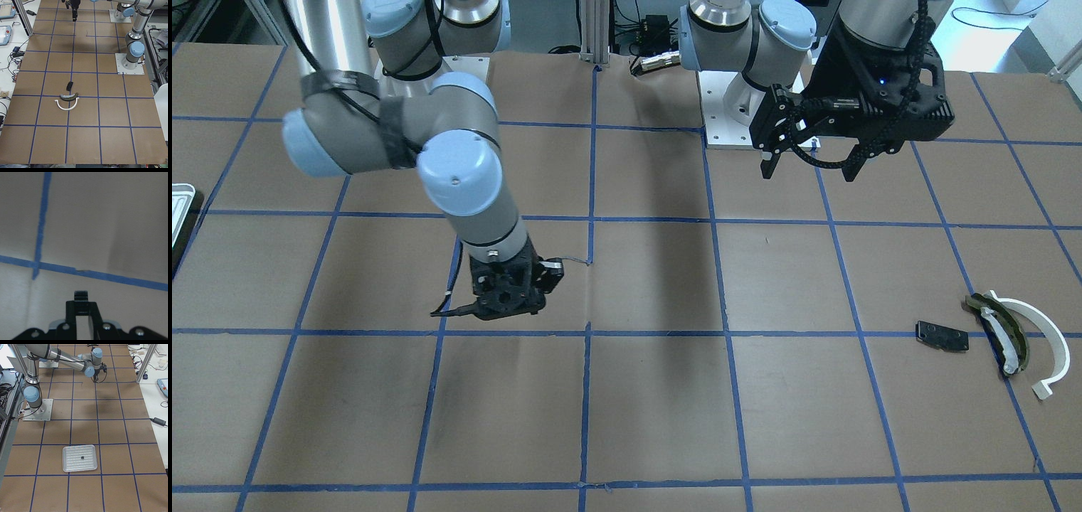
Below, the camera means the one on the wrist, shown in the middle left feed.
depth of the small dark toothed gear located at <81, 295>
In inches, please. Answer in JSON.
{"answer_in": 6}
